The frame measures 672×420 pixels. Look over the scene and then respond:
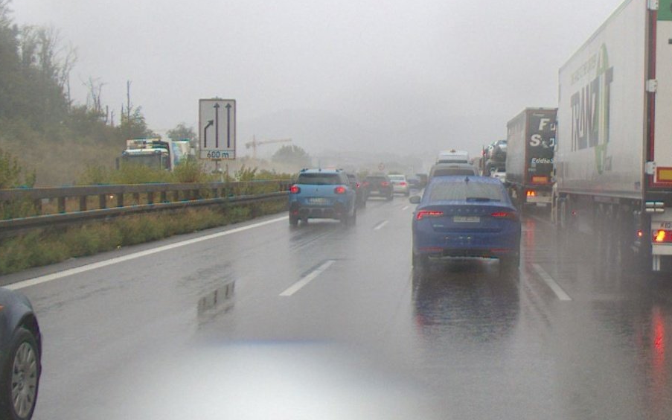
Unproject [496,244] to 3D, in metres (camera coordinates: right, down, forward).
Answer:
(2.46, 0.51, 18.31)

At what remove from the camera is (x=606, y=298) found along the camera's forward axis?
15702 millimetres

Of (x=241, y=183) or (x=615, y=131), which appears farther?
(x=241, y=183)

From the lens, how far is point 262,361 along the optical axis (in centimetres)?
4209

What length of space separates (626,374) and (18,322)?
1024cm

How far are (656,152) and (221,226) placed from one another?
21.3m

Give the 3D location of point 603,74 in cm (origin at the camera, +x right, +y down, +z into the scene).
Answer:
(353, -172, 1560)

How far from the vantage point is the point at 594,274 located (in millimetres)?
15662

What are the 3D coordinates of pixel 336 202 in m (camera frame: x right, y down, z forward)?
(0.01, -0.21, 34.65)

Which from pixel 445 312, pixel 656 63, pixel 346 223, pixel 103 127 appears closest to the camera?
pixel 656 63

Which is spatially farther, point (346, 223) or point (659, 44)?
point (346, 223)

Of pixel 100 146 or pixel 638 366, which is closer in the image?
pixel 638 366

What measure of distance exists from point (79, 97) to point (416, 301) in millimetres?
25392

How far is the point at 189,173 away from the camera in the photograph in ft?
113

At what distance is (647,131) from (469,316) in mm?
4304

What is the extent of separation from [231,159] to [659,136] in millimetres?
27930

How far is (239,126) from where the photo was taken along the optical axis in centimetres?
4199

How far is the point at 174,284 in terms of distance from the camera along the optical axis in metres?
42.3

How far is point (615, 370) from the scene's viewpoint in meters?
15.7

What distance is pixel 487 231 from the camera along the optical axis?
18.4m

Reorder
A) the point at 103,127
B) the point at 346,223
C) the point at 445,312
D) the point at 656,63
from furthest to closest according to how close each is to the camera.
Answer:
the point at 103,127, the point at 346,223, the point at 445,312, the point at 656,63

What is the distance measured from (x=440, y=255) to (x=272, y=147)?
79.4 feet

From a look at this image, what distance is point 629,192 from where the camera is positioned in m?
17.5
